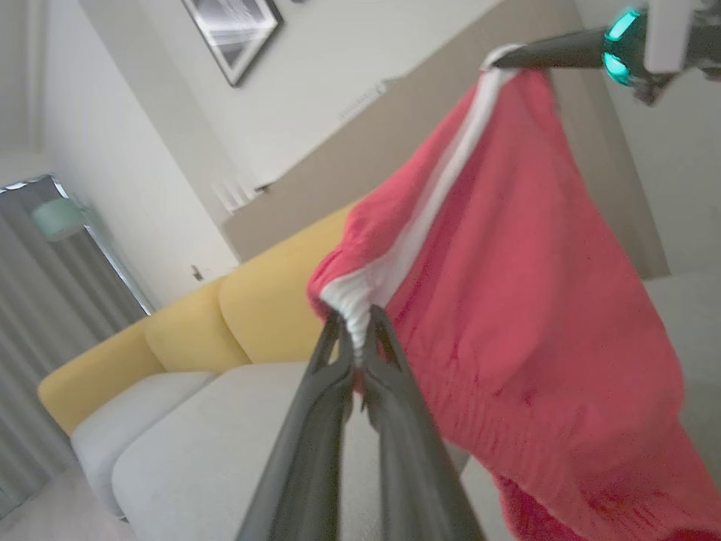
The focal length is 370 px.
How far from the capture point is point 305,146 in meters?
1.56

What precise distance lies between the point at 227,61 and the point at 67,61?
108.7 cm

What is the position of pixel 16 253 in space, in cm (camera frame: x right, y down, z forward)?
(-259.7, -13.2, 265.4)

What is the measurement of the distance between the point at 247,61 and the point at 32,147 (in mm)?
2575

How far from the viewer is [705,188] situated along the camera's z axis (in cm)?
82.8

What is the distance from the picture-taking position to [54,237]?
251.5 centimetres

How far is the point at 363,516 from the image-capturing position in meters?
0.46

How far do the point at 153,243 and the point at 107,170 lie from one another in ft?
1.70

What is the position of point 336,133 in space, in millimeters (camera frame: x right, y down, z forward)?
(-73, -411, 1119)

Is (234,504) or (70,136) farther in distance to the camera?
(70,136)

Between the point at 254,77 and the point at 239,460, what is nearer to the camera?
the point at 239,460

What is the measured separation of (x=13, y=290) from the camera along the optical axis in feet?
8.47

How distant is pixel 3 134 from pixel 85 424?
2.34 meters

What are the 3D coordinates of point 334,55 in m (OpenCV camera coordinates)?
(-0.090, -0.748, 1.299)

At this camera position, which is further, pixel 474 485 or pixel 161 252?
pixel 161 252

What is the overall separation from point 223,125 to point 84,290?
6.867 feet

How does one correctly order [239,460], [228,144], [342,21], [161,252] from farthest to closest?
[161,252] > [228,144] > [342,21] > [239,460]

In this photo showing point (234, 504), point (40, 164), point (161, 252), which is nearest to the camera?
point (234, 504)

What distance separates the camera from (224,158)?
186.4 cm

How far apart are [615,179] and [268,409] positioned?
0.90m

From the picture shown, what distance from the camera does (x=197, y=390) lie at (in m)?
1.38

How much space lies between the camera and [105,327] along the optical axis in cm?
291.4

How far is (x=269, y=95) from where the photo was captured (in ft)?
5.09
